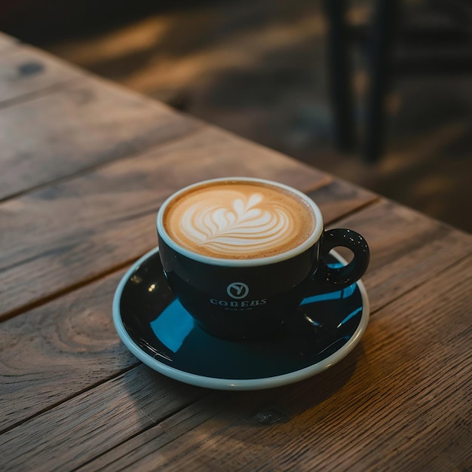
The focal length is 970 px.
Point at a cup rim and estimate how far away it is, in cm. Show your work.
Location: (242, 261)
Opposite edges: (157, 226), (322, 228)
Size in pixels = sqrt((322 - 157)**2 + (228 - 226)**2) = 165 px
True size ~ 9.2 cm
Depth = focal length * true size / size in pixels = 970 * 9.2 / 165 = 54.1 cm
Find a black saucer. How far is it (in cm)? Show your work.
Location: (233, 359)
Opposite edges: (115, 325), (355, 343)
Size in pixels = sqrt((355 - 115)**2 + (343 - 325)**2) = 241 px
True size ~ 14.0 cm
Depth = focal length * true size / size in pixels = 970 * 14.0 / 241 = 56.3 cm
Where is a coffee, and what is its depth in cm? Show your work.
Location: (238, 219)
Opposite edges: (163, 219), (315, 221)
Size in pixels = sqrt((315 - 163)**2 + (221 - 219)**2) = 152 px
True size ~ 9.0 cm
Depth = focal length * true size / size in pixels = 970 * 9.0 / 152 = 57.4 cm
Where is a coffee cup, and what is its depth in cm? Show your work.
Location: (249, 254)
Opposite edges: (160, 245), (366, 265)
Size in pixels = sqrt((366 - 160)**2 + (265 - 245)**2) = 207 px
True size ~ 12.0 cm
Depth = focal length * true size / size in pixels = 970 * 12.0 / 207 = 56.2 cm
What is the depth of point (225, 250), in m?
0.55
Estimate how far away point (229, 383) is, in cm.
52.9
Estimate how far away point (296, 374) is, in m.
0.53
